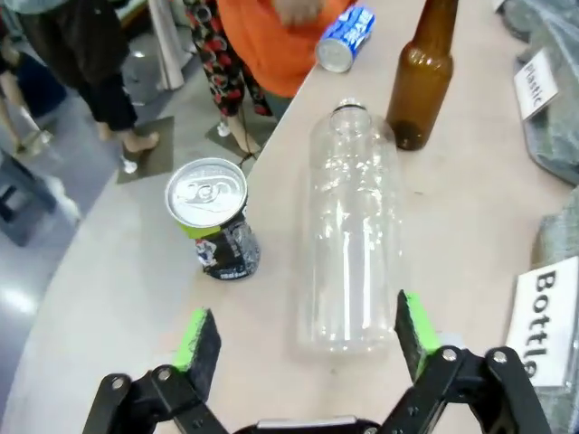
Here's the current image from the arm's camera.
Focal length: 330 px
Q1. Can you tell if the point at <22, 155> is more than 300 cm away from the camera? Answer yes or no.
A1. No

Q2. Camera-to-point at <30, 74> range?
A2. Around 147.9 cm.

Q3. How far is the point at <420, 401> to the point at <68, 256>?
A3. It comes to 155.7 cm.

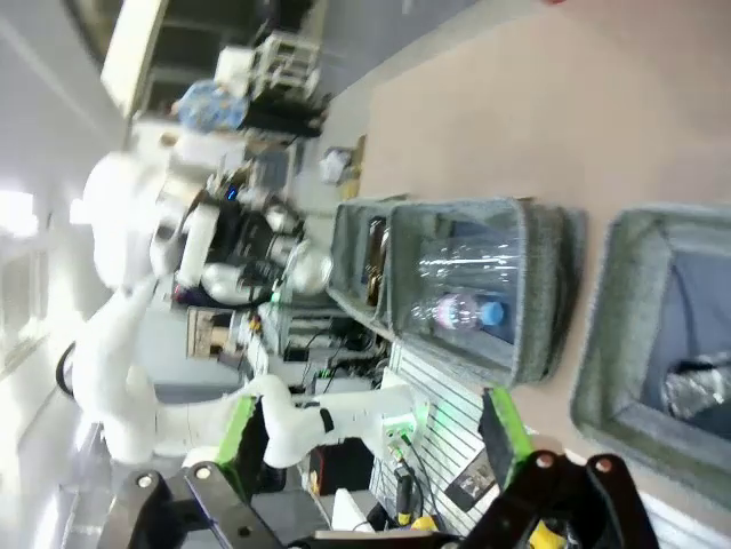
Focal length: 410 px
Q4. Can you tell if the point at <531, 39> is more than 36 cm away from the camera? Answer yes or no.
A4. Yes

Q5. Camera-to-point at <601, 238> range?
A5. Around 41.6 cm.

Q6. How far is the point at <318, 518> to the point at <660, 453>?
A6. It comes to 393.3 cm.

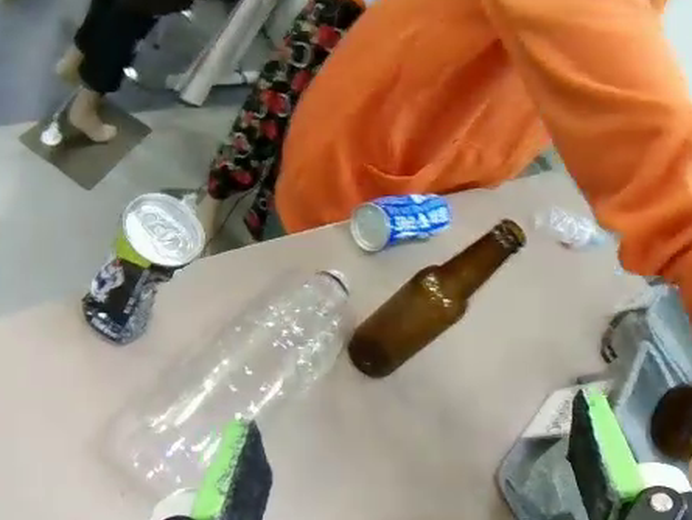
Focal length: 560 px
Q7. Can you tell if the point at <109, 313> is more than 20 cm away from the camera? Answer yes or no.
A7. Yes

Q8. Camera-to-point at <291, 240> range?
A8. Around 55.4 cm.

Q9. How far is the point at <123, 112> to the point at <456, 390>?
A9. It comes to 160.1 cm.

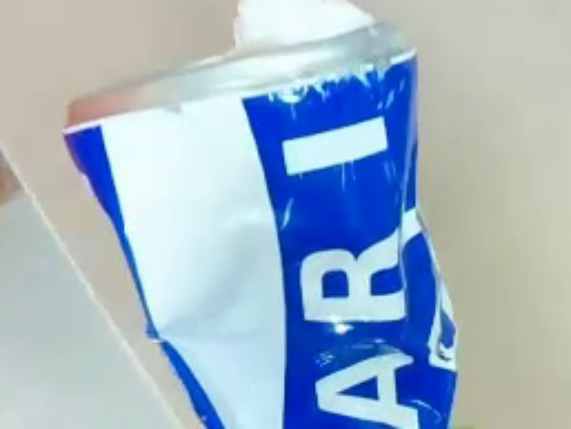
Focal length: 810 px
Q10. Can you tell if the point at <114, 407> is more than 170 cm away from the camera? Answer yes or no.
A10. No

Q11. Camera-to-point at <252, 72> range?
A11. Around 9.2 cm.

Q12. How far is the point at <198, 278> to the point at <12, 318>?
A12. It comes to 131.7 cm.

